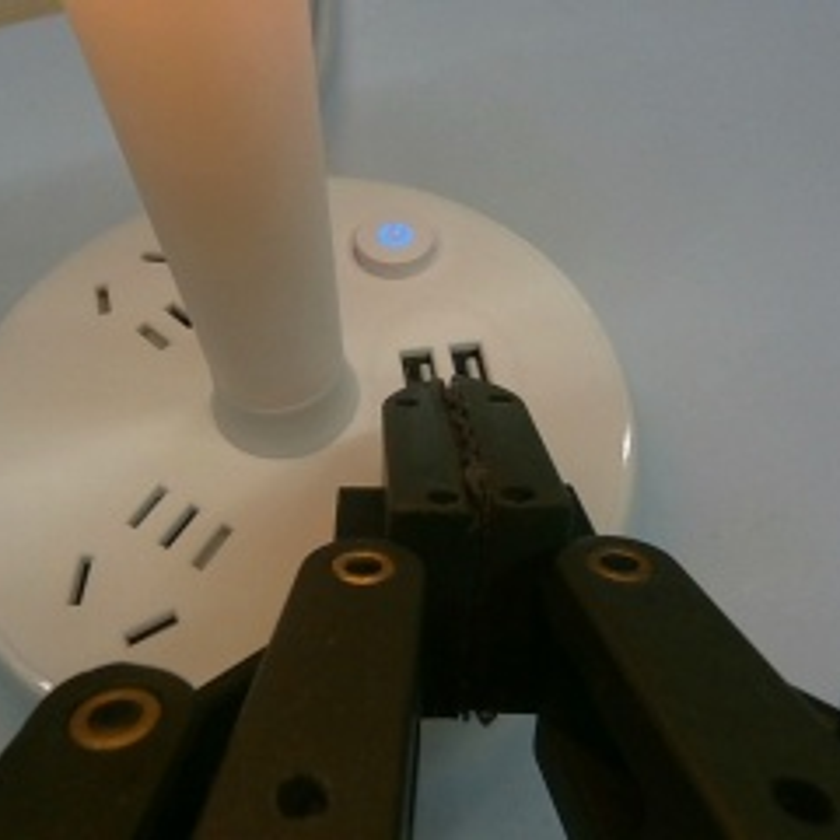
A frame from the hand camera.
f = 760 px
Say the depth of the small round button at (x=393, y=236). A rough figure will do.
About 14 cm
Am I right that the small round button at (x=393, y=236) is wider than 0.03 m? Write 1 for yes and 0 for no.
0
